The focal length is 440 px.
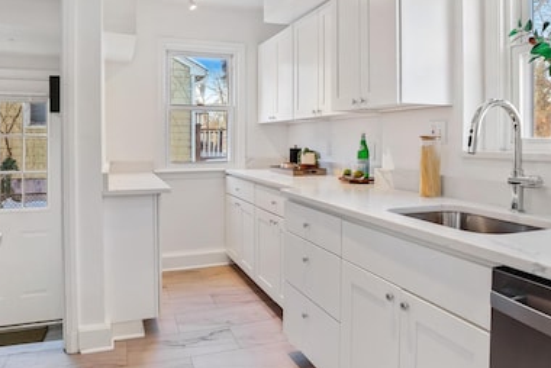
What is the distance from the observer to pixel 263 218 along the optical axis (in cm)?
336

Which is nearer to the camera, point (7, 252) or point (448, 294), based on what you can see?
point (448, 294)

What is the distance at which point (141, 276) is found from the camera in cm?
279

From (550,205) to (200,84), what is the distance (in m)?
3.46

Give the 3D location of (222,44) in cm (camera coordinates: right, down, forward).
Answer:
(-54, -143, 436)

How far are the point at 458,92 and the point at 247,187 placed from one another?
6.69ft

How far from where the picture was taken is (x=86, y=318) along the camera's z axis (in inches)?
104

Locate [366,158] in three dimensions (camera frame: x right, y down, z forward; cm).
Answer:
(64, -19, 309)

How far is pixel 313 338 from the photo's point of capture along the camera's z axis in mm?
2233

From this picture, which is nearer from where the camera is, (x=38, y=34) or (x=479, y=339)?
(x=479, y=339)

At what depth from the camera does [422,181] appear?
2.26 meters

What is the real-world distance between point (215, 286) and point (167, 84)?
6.49 feet

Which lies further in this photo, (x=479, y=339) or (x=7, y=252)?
(x=7, y=252)

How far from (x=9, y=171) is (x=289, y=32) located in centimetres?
266

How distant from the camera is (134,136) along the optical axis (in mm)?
4139

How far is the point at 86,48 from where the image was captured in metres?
2.46

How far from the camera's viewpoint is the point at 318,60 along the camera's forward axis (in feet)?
10.8

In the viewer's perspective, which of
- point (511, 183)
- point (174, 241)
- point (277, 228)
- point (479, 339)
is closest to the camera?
point (479, 339)

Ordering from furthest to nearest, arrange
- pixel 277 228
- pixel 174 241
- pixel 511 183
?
pixel 174 241, pixel 277 228, pixel 511 183

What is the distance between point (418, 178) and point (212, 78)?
8.91ft

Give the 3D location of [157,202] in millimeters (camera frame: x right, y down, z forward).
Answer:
(-751, 108, 2796)

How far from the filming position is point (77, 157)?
98.8 inches

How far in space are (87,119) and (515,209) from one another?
2.23m
